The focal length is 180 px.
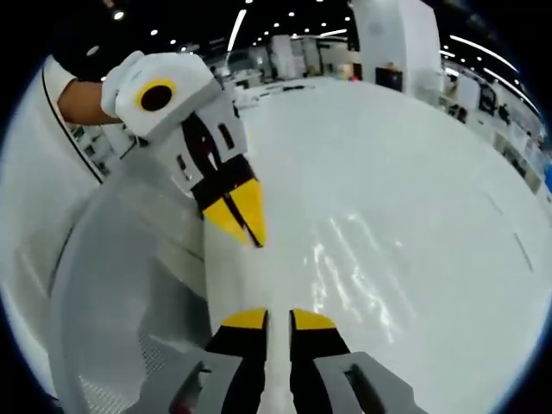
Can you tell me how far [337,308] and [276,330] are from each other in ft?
0.257

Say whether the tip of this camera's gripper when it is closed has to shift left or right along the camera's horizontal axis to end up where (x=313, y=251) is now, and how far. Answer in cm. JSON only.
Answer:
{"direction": "right", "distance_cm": 4.2}

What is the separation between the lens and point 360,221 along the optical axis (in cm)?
28.5

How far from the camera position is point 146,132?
0.105m

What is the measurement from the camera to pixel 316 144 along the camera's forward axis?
1.623 ft

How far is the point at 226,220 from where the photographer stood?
0.168 m

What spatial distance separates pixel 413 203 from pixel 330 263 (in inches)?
9.29

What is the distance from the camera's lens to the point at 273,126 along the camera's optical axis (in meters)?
0.634

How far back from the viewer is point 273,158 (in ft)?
1.479

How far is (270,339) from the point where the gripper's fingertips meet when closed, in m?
0.099

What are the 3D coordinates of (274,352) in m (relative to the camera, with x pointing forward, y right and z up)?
(0.166, -0.002, -0.150)

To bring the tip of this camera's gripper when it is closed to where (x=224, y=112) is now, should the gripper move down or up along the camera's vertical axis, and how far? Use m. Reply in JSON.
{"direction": "up", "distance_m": 0.152}

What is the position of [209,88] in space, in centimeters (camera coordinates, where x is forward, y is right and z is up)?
(11.3, -5.5, 10.7)

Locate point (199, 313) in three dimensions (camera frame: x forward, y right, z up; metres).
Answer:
(0.203, -0.102, -0.125)

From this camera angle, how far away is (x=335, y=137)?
527 mm

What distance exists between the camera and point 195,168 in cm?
15.5

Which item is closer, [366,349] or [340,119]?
[366,349]

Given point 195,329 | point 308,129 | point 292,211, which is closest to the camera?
point 195,329

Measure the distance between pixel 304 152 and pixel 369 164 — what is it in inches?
6.96

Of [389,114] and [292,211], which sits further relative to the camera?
[389,114]

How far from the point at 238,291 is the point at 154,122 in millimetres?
214

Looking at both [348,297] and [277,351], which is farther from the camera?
[348,297]

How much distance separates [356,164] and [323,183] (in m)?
0.127

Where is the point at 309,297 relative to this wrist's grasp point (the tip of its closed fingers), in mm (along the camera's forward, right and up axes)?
(82, 29, -43)

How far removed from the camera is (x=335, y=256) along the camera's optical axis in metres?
0.246

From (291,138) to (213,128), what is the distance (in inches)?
17.42

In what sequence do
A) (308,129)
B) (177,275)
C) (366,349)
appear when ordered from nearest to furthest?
(366,349) < (177,275) < (308,129)
